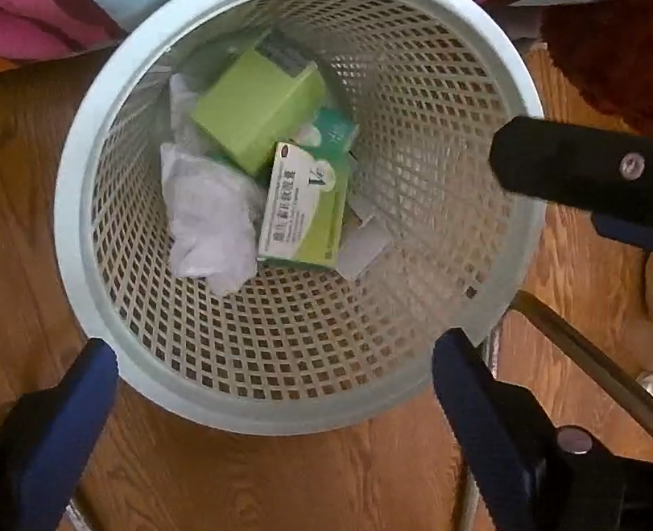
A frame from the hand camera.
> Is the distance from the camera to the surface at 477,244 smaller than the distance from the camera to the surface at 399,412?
Yes.
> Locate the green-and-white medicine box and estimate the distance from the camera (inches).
303,213, 13.2 inches
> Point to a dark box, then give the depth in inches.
This image doesn't seem to have a dark box in it.
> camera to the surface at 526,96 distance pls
8.9 inches.
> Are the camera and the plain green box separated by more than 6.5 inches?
Yes.
